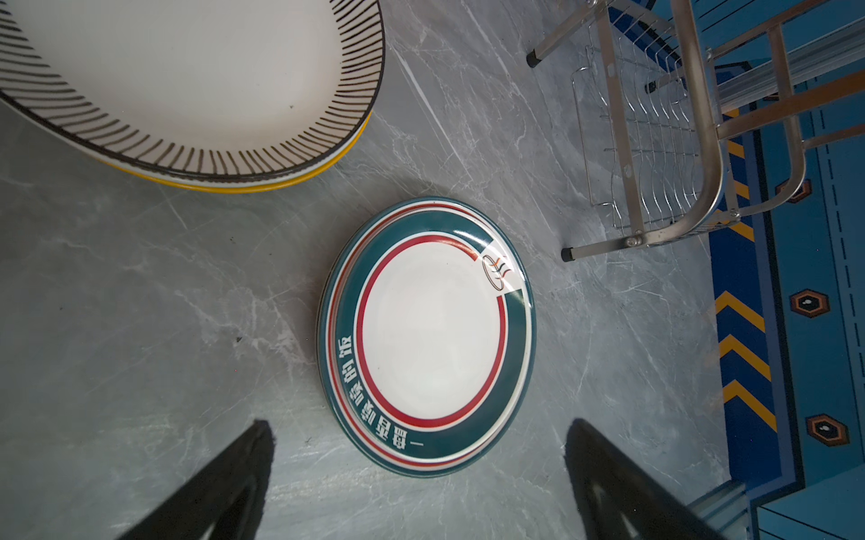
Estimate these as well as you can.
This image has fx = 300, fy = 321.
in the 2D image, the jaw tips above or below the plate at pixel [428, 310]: below
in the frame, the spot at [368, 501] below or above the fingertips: below
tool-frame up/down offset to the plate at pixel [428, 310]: down: 2.2 in
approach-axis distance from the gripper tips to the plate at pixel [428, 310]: 5.7 in
